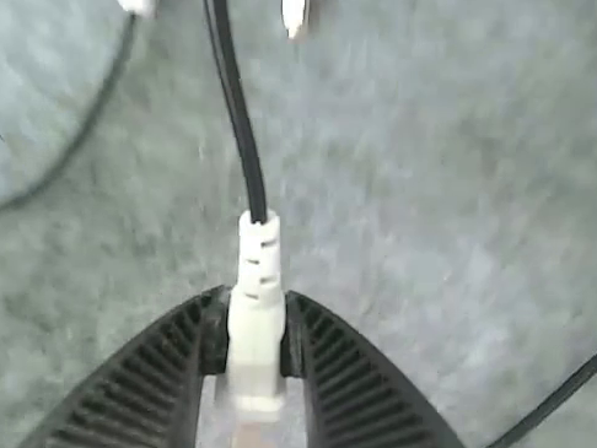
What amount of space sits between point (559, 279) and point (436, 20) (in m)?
0.110

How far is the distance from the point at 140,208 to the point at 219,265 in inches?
1.45

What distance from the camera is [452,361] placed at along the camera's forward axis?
226 millimetres

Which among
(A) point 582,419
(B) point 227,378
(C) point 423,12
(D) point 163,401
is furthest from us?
(A) point 582,419

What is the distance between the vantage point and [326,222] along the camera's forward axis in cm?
21.1

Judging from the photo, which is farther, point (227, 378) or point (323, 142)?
point (323, 142)

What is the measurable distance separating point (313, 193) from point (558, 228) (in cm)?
9.4

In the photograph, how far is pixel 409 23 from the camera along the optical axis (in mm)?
193

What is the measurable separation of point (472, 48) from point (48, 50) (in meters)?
0.149

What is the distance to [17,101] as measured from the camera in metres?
0.198

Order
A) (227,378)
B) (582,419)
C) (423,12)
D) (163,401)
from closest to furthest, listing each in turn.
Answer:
(163,401)
(227,378)
(423,12)
(582,419)

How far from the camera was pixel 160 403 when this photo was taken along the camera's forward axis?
9.2 cm

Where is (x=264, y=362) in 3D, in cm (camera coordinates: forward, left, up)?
(11.9, 0.7, -3.0)

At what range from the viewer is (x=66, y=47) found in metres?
0.193

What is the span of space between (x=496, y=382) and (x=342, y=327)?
0.455 feet

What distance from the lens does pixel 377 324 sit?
0.222 meters

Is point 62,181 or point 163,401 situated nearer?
point 163,401

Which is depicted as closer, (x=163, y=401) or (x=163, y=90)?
(x=163, y=401)

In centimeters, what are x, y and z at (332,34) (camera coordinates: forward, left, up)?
(19.3, -1.2, 6.6)

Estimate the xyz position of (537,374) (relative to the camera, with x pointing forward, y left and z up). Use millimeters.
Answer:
(228, -97, -61)

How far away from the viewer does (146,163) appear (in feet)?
0.670

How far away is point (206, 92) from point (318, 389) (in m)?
0.131

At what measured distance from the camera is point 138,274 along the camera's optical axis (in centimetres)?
21.5
